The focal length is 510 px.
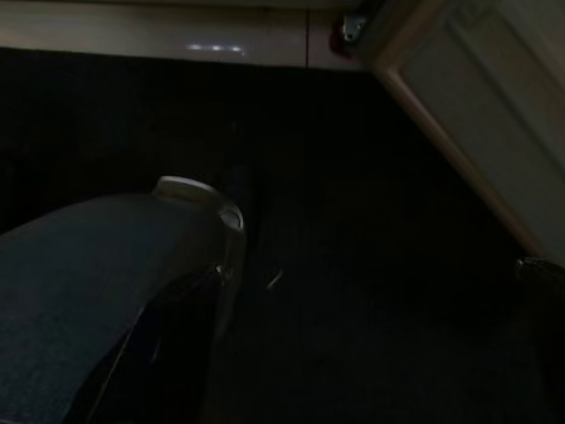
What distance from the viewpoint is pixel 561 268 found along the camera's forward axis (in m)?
0.095

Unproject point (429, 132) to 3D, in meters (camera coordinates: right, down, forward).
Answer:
(0.188, -0.101, 0.636)

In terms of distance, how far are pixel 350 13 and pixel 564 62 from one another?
15.42 inches

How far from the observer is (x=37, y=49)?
2.276 feet

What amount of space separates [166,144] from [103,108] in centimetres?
9.4

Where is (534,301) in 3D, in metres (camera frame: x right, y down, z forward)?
(0.051, 0.018, 0.100)

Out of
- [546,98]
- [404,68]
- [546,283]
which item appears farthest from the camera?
[404,68]

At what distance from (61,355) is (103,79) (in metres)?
0.645

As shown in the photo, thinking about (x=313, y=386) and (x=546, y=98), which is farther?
(x=313, y=386)

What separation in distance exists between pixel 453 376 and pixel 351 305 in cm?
18.1

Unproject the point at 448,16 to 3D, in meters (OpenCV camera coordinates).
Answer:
(0.139, -0.163, 0.411)

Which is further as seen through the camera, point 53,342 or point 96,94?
point 96,94

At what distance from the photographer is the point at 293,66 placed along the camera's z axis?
2.311ft

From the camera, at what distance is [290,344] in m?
0.691

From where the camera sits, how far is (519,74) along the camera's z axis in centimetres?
36.6

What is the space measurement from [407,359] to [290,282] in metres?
0.197

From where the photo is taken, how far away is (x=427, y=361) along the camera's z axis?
2.316 ft

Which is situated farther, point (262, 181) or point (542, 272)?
point (262, 181)

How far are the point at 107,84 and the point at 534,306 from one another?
0.680 metres

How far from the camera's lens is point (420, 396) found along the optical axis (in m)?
0.707

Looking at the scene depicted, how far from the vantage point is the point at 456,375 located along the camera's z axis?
708 millimetres

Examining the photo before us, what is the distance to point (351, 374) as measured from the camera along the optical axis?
69.9 cm

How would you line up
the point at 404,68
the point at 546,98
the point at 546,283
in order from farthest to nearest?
1. the point at 404,68
2. the point at 546,98
3. the point at 546,283
